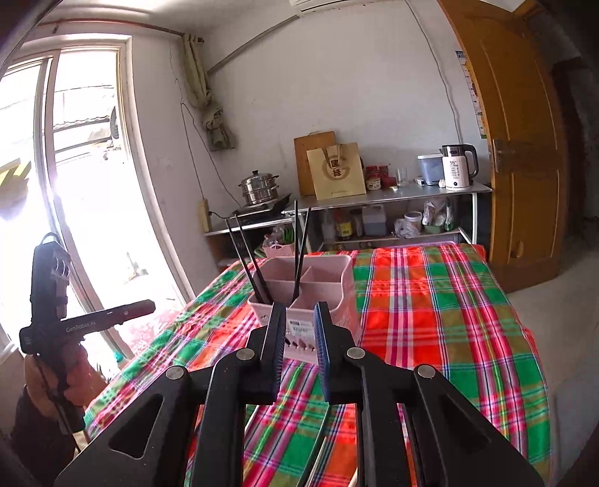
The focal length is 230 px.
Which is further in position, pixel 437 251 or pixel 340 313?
pixel 437 251

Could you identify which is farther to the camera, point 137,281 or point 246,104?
point 137,281

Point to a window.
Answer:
(56, 187)

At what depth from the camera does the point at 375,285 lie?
479mm

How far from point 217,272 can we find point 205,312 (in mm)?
1208

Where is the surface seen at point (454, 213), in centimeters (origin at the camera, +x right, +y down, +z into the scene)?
(104.6, -25.4, 127.0)

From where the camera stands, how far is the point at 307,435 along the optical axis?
0.216 metres

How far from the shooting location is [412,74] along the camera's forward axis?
3.511 ft

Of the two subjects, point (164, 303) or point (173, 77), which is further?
point (164, 303)

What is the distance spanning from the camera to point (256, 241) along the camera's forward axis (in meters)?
1.630

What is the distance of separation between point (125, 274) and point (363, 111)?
398.6cm

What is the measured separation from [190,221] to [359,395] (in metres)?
1.613

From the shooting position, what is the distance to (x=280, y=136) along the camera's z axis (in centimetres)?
159.6

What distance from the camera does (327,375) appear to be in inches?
2.78

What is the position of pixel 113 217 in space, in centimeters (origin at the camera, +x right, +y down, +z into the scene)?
(-248.7, -45.8, 236.2)

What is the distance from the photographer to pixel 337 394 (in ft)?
0.212

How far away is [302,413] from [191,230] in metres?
1.477

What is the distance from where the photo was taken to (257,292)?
1.170ft
